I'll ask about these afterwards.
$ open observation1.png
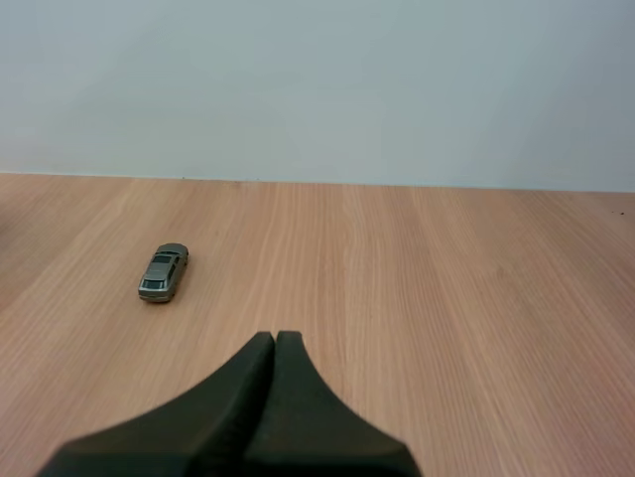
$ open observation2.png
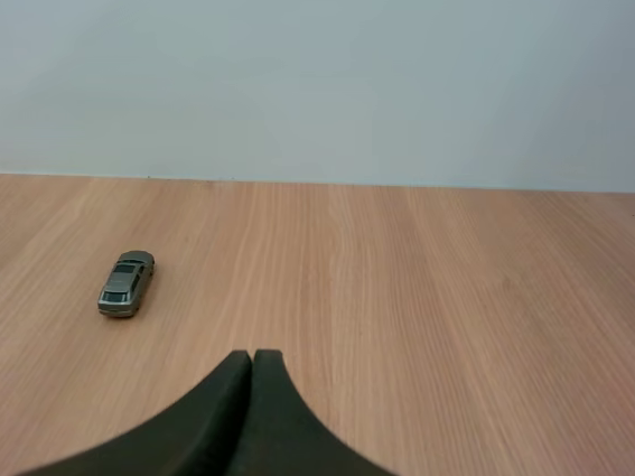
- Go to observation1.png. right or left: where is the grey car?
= left
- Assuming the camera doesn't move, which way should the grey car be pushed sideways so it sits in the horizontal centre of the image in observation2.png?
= right
